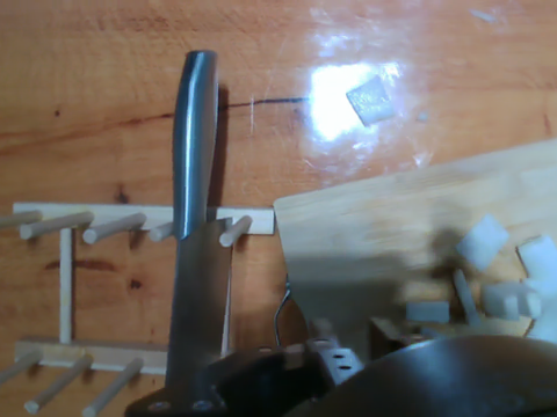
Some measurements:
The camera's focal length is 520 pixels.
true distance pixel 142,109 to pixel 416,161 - 22.2 cm
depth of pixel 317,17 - 40.9 cm
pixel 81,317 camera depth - 43.8 cm
